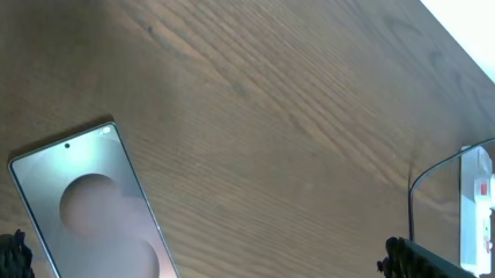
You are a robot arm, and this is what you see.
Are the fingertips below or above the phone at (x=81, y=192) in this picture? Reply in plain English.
In the picture, the fingertips are below the phone at (x=81, y=192).

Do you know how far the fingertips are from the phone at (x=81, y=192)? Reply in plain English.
My estimate: 19.6cm.

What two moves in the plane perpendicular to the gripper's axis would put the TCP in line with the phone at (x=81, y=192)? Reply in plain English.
The gripper should go 9.4cm to the left and 8.8cm down.

